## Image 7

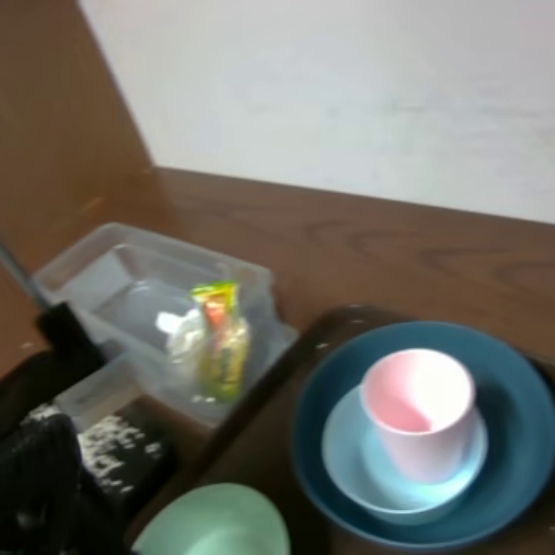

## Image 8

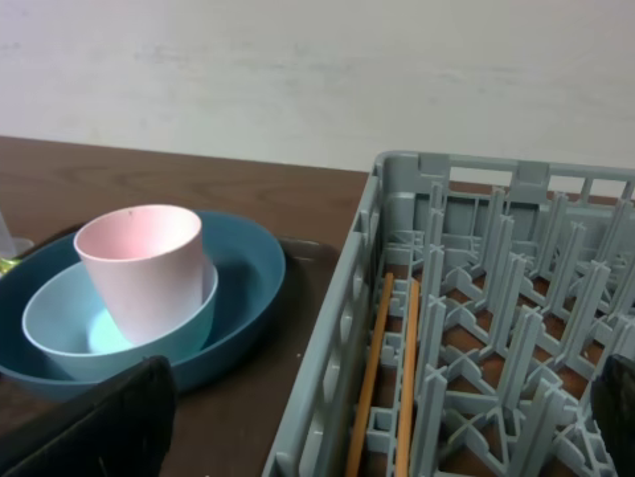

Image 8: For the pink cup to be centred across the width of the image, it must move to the right.
